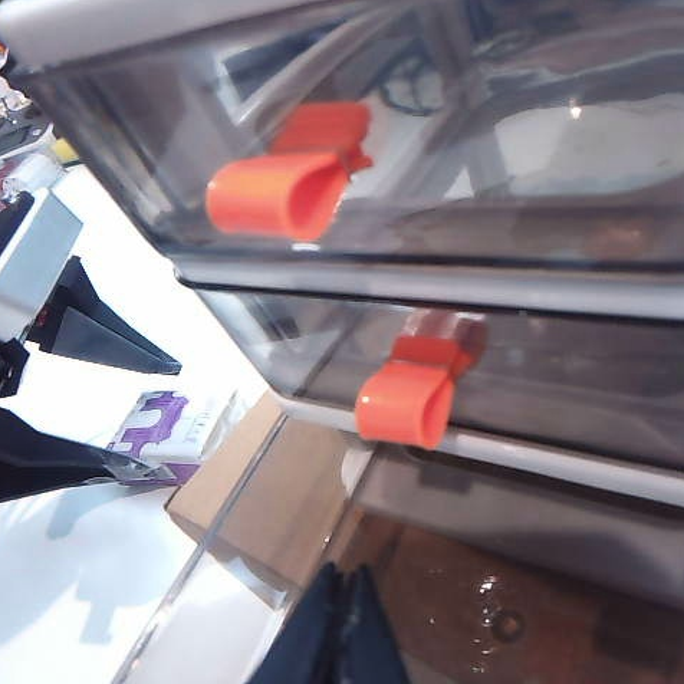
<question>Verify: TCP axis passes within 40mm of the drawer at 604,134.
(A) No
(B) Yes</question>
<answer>A</answer>
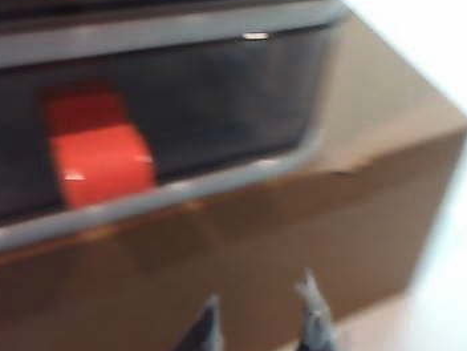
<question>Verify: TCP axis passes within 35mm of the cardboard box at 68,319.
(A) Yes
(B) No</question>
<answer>B</answer>
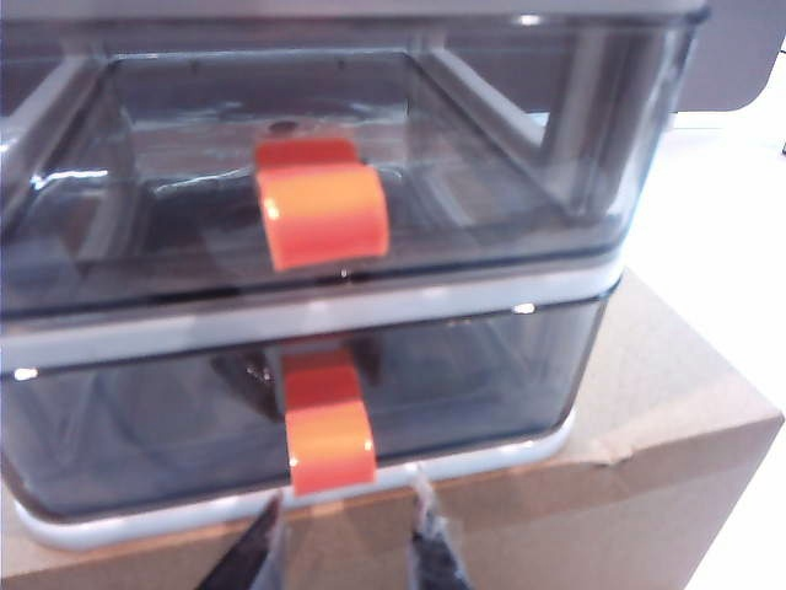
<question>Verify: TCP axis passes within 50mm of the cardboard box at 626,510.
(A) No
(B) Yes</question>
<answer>A</answer>
